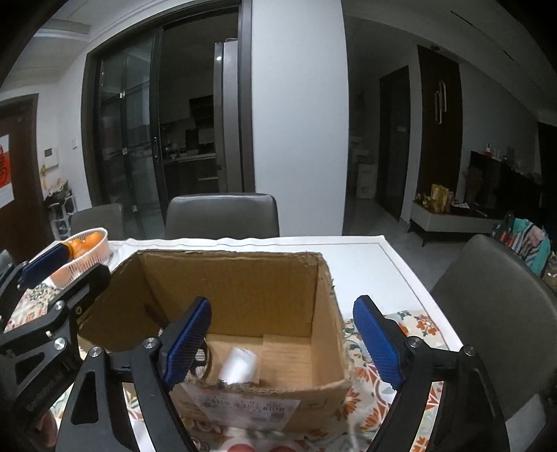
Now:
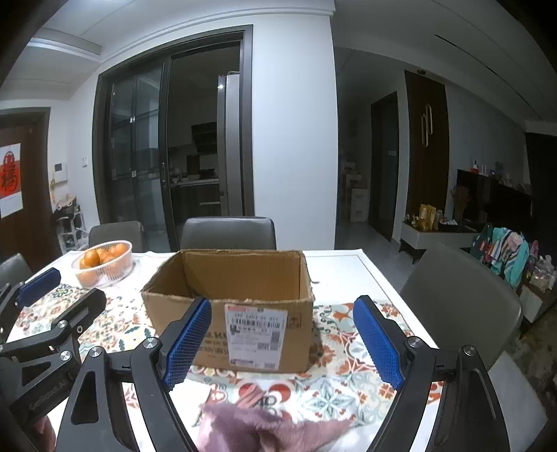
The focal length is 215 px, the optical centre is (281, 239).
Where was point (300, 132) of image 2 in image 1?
[306, 100]
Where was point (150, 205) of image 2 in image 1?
[143, 183]
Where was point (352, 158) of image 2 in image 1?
[359, 133]
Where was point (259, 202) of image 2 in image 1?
[260, 175]
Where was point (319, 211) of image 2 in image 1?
[327, 187]
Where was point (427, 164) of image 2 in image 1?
[439, 143]
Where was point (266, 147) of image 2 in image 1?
[267, 116]
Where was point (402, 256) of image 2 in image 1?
[411, 237]
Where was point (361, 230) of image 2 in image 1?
[368, 207]
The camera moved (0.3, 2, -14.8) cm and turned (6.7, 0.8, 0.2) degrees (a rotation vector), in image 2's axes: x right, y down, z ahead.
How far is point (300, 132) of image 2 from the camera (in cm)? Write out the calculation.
In image 1: (306, 100)
Lens distortion: too large to triangulate
Depth by eye ≈ 131.5 cm
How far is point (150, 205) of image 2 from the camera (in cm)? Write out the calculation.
In image 1: (143, 183)
Lens distortion: too large to triangulate
Depth by eye ≈ 160.8 cm
